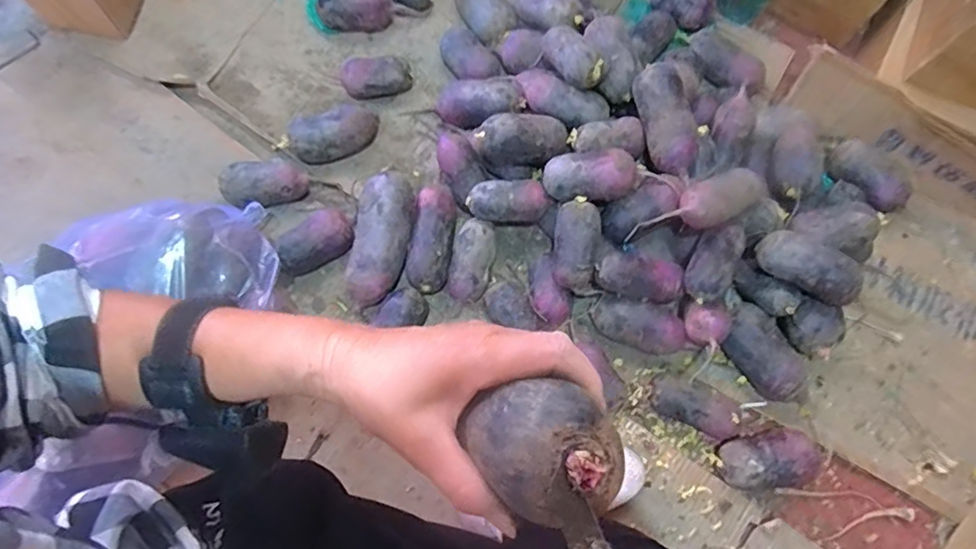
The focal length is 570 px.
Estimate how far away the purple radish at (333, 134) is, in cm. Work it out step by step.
Opposite edges: (288, 148), (379, 120)
True span ~ 14.5 cm
Span in the image = sqrt((379 - 288)**2 + (148 - 120)**2) = 95 px
Distance from the camera = focal length * true span / span in the image = 570 * 14.5 / 95 = 87.0 cm
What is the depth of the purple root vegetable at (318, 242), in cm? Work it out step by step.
Opposite edges: (280, 261), (352, 222)
True span ~ 11.9 cm
Span in the image = sqrt((352 - 280)**2 + (261 - 222)**2) = 82 px
Distance from the camera = focal length * true span / span in the image = 570 * 11.9 / 82 = 82.7 cm
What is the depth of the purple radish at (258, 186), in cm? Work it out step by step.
Opposite edges: (218, 186), (309, 179)
True span ~ 13.5 cm
Span in the image = sqrt((309 - 218)**2 + (186 - 179)**2) = 91 px
Distance from the camera = focal length * true span / span in the image = 570 * 13.5 / 91 = 84.6 cm
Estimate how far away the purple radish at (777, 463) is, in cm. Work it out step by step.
Opposite edges: (721, 462), (824, 454)
True span ~ 13.7 cm
Span in the image = sqrt((824 - 721)**2 + (462 - 454)**2) = 103 px
Distance from the camera = focal length * true span / span in the image = 570 * 13.7 / 103 = 75.8 cm
